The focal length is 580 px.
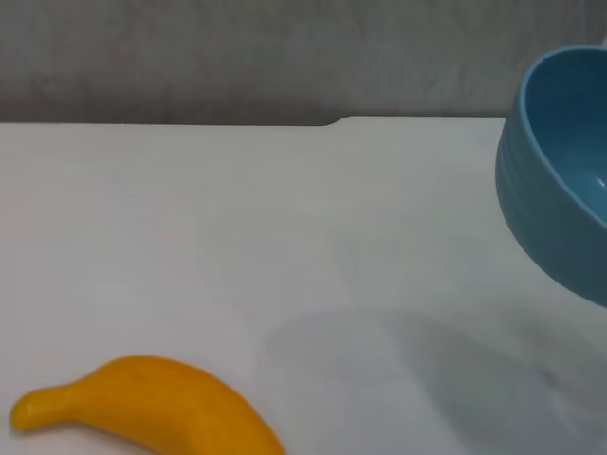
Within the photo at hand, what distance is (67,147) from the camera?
0.434 metres

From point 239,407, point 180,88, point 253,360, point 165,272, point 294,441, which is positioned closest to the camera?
point 239,407

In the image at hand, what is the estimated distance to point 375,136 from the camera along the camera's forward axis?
59.4 centimetres

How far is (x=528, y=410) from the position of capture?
328 millimetres

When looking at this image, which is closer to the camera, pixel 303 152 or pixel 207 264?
pixel 207 264

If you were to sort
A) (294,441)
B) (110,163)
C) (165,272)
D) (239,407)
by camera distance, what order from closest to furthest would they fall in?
(239,407), (294,441), (165,272), (110,163)

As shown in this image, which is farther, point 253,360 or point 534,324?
point 534,324

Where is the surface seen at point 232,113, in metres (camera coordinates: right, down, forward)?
(-0.062, -0.113, 0.561)

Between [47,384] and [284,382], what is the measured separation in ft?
0.377

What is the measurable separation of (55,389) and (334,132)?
1.274ft

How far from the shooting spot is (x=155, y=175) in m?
0.435

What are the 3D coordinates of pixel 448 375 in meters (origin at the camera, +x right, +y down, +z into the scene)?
(0.088, 0.085, 0.338)

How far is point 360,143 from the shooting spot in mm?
573

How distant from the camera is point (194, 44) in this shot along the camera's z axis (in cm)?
49.6

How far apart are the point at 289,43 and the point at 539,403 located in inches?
14.54

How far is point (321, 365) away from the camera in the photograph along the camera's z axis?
32.2 cm

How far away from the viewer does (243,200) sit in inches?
17.32

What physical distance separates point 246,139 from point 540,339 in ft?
0.942

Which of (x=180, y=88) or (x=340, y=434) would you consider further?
(x=180, y=88)

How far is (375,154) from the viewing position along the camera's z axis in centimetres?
56.1

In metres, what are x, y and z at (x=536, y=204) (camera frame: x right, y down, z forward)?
(0.086, -0.009, 0.210)

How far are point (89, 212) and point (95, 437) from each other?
0.558 ft

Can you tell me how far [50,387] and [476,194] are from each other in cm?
40.3
